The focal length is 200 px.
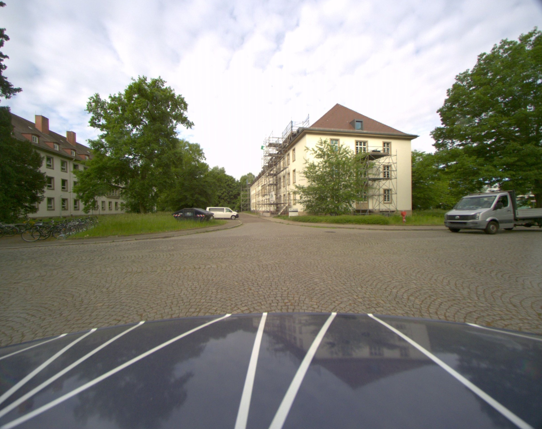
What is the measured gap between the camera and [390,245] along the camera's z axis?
9.39 metres

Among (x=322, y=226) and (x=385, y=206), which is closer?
(x=322, y=226)

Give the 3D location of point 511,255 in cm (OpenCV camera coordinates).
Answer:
(834, 142, 737)

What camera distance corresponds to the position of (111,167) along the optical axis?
2876 centimetres

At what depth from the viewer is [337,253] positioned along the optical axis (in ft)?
25.5

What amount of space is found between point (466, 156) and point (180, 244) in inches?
1122

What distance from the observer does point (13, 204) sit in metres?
17.5

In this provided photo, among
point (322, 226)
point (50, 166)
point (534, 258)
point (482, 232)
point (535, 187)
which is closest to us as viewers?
point (534, 258)

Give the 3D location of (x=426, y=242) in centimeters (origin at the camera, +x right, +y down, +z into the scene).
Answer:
(732, 133, 991)

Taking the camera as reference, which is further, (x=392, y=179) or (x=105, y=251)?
(x=392, y=179)

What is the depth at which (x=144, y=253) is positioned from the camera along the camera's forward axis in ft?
25.3

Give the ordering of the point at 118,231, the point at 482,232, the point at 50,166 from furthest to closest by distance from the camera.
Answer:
the point at 50,166 → the point at 118,231 → the point at 482,232

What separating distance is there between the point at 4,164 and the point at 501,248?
31.8 metres

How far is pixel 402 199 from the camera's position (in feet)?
102

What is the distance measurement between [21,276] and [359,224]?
1922 centimetres

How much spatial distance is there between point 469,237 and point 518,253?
386cm

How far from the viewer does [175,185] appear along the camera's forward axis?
33643mm

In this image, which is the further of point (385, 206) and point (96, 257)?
point (385, 206)

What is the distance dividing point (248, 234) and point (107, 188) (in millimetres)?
25822

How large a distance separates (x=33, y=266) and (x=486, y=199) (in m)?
20.8

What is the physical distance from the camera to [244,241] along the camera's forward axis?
10213 millimetres

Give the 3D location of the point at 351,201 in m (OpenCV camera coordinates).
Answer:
(9.29, -1.54, 23.97)

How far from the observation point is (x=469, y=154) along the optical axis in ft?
72.0
